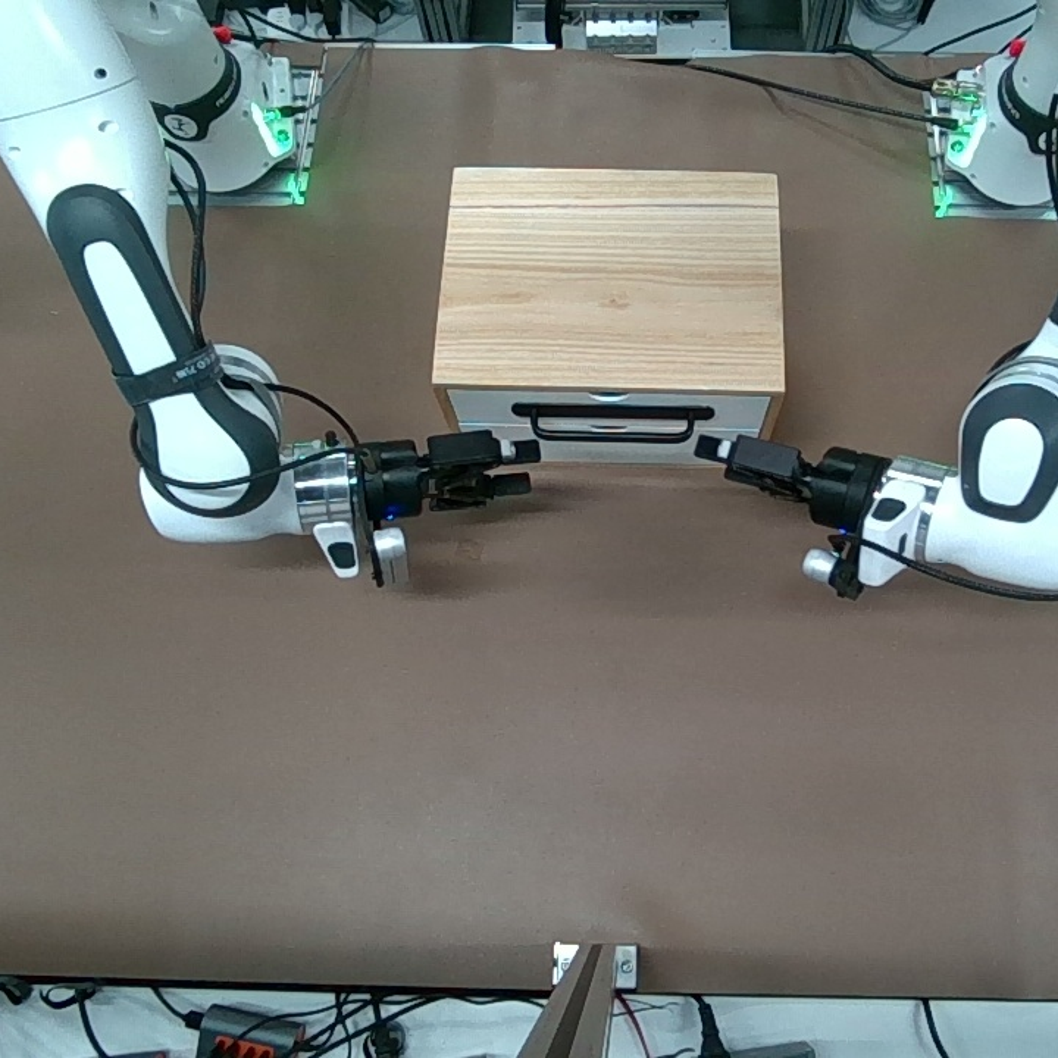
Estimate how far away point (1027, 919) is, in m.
0.98
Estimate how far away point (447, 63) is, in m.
1.34
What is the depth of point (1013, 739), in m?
1.04
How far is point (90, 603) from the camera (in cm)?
108.9
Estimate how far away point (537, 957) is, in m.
0.97
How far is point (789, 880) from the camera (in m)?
0.99
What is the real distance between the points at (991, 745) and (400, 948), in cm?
65.5
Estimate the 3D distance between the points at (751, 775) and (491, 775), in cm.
27.9
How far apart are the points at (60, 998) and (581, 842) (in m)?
0.54
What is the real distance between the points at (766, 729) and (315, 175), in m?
0.92
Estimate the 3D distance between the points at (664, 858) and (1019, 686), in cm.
43.2
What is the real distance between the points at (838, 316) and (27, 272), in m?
1.04
